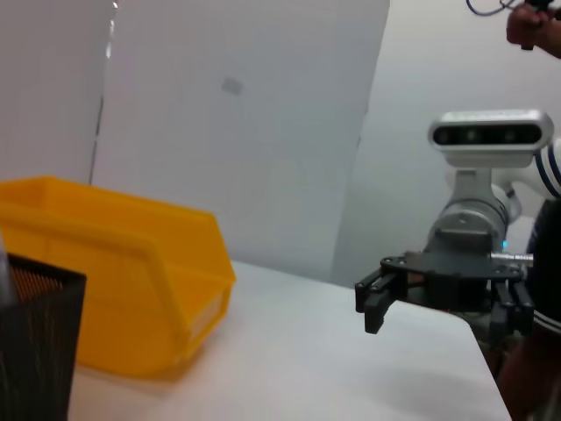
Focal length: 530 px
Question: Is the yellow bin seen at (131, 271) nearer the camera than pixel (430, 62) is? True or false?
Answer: true

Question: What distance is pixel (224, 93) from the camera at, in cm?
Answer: 80.8 centimetres

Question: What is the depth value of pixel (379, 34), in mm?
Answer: 772 millimetres

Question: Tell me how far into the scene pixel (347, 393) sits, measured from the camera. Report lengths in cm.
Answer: 47.3 centimetres

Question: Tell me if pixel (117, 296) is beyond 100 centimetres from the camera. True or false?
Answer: false

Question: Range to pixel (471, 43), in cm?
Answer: 232.8 centimetres

